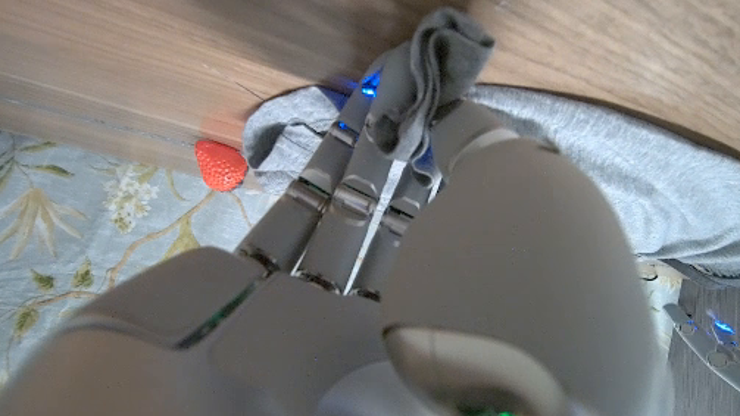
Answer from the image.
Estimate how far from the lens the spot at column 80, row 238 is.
Roughly 0.543 m.
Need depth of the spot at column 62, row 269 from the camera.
Depth: 0.536 m.
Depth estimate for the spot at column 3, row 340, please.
The camera is 0.506 m from the spot at column 3, row 340.
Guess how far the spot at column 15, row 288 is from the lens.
0.520 m.
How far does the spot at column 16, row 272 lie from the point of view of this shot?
The camera is 0.523 m from the spot at column 16, row 272.
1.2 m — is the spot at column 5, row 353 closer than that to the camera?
yes
